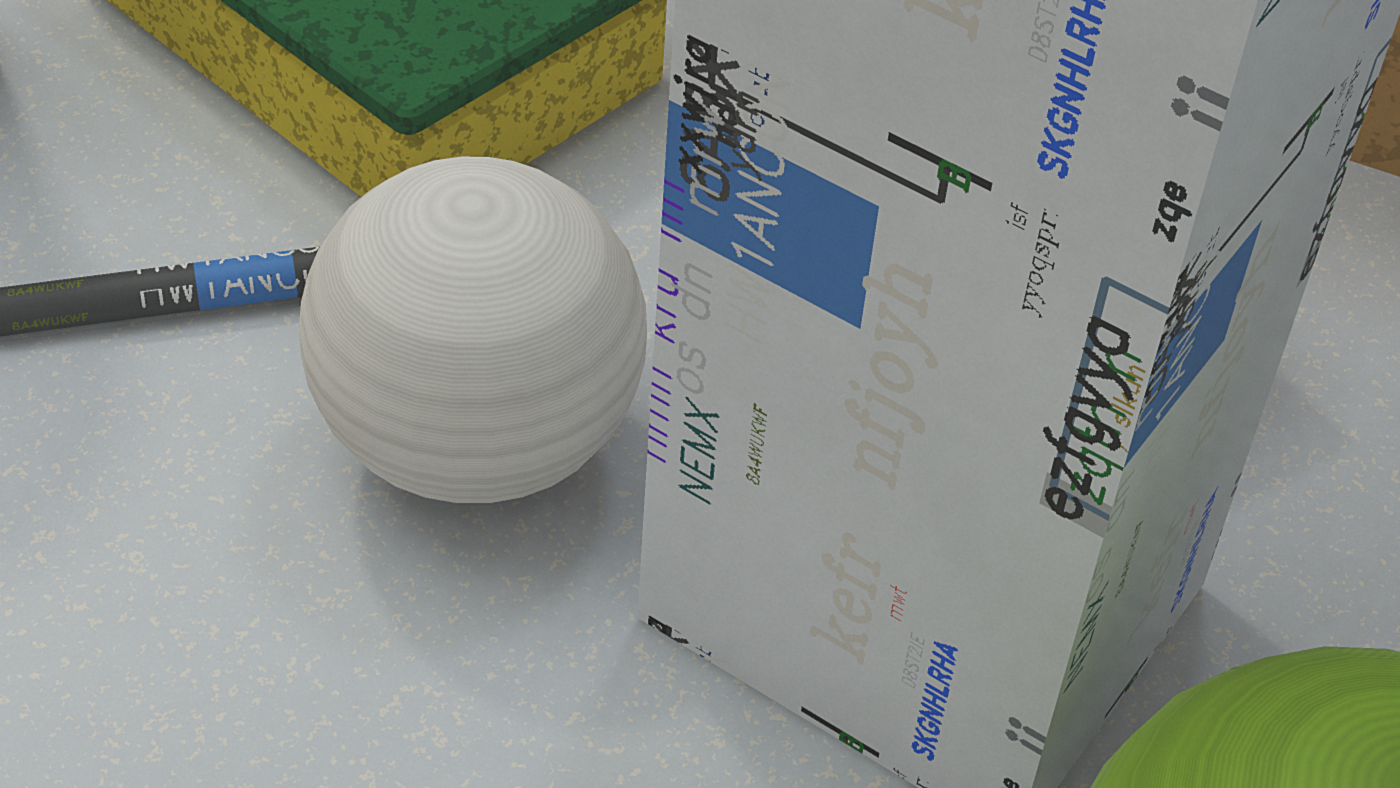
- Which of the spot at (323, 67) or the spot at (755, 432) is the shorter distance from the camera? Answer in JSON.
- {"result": "spot at (755, 432)"}
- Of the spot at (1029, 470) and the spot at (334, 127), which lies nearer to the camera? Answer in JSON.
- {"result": "spot at (1029, 470)"}
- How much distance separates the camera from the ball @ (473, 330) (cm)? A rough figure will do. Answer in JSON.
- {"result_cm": 37}
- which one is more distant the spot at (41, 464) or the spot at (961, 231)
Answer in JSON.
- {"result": "spot at (41, 464)"}
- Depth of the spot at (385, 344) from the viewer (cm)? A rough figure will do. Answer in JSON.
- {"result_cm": 37}
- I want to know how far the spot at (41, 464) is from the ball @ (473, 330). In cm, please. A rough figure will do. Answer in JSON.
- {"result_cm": 9}
